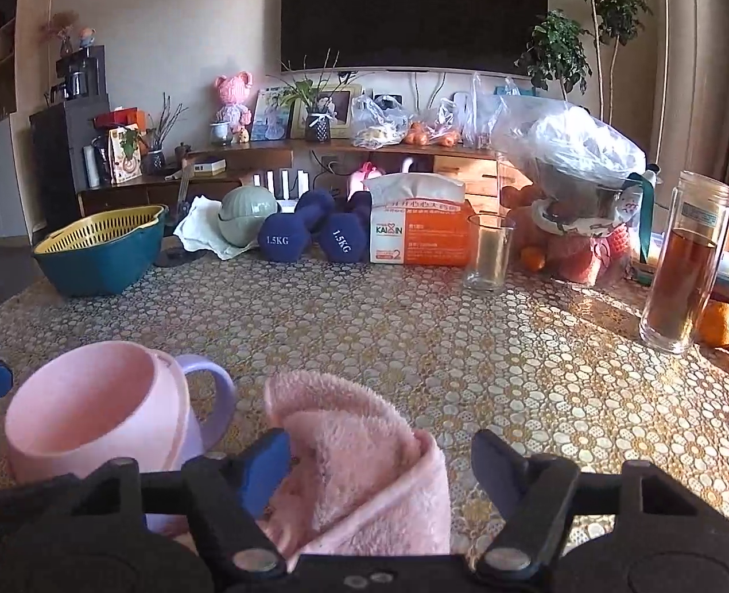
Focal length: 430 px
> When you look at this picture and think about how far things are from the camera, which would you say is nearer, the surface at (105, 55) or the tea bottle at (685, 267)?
The tea bottle at (685, 267)
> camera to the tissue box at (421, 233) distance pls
0.498 metres
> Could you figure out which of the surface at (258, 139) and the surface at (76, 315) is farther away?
The surface at (258, 139)
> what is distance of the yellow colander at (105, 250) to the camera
0.417 metres
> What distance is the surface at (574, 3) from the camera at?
1.294 metres
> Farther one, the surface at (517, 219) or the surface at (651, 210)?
The surface at (517, 219)
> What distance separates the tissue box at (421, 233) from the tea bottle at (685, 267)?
0.296 metres
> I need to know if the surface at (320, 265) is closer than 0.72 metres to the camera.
Yes
